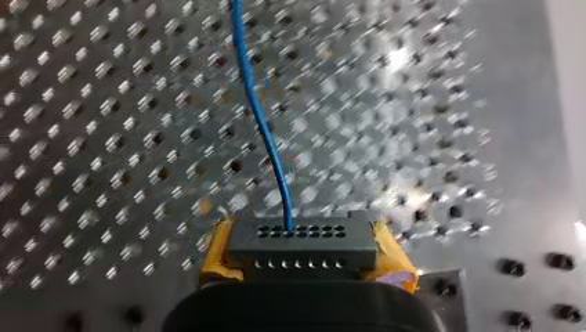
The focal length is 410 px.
Q: Which one is more distant from the lens: the connector at (301, 242) or the point at (523, 44)? Tell me briefly.
A: That would be the point at (523, 44).
Q: Find the distance between the point at (452, 43) and the camera. Tell me briefly.
A: Looks like 237 mm.
Q: Estimate the distance between the camera and the point at (292, 118). Tell me briefly.
A: Roughly 231 mm from the viewpoint.
Q: whats closer to the camera the point at (380, 252) or the point at (165, 191)
Tell me briefly.
A: The point at (380, 252), it seems.
